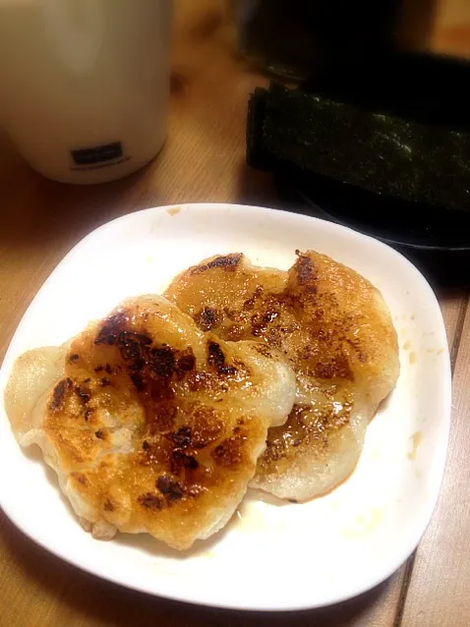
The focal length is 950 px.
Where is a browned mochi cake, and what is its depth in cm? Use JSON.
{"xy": [149, 420], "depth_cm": 34.1}
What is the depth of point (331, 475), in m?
0.343
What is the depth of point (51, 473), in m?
0.347
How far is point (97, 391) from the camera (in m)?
0.346
